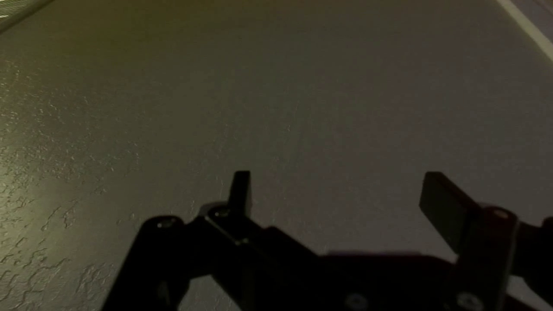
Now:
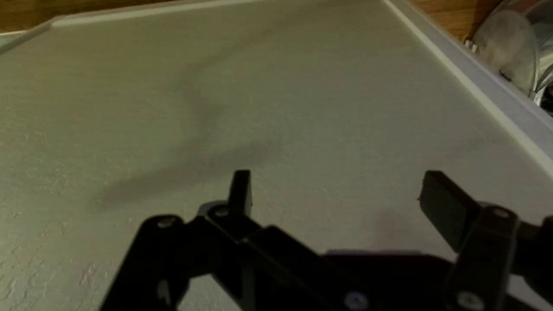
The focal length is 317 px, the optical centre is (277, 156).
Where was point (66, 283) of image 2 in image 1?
[64, 287]
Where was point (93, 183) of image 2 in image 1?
[100, 168]
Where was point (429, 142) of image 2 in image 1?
[491, 131]
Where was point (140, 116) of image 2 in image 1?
[152, 89]
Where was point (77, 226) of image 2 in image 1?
[80, 220]
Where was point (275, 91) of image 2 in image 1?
[301, 60]
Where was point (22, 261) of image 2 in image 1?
[24, 257]
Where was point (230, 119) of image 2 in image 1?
[248, 95]
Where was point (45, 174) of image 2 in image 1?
[54, 156]
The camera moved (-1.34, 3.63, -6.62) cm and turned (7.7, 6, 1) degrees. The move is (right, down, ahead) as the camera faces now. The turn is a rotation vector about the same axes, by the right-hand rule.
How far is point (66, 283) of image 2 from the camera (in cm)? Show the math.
Match in image 1: (64, 287)
Lens distortion: small
With the camera's turn undone = (64, 287) rotated by (-7.7, -6, -1) degrees = (-4, 359)
Parallax in y = 359 − 283 = 76 px
Pixels from centre = 359 − 156 = 203 px
Depth = (focal length × move down − pixels from centre × move ahead) / parallax = (317 × 3.63 − 203 × (-6.62)) / 76 = (1150.71 − (-1343.86)) / 76 = 2494.57 / 76 = 32.8 cm
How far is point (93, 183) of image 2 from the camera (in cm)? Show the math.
Match in image 1: (100, 168)
Lens distortion: small
With the camera's turn undone = (100, 168) rotated by (-7.7, -6, -1) degrees = (51, 217)
Parallax in x = 51 − 93 = -42 px
Pixels from centre = 51 − 277 = -226 px
Depth = (focal length × move right − pixels from centre × move ahead) / parallax = (317 × (-1.34) − (-226) × (-6.62)) / (-42) = (-424.78 − 1496.12) / (-42) = -1920.9 / (-42) = 45.7 cm
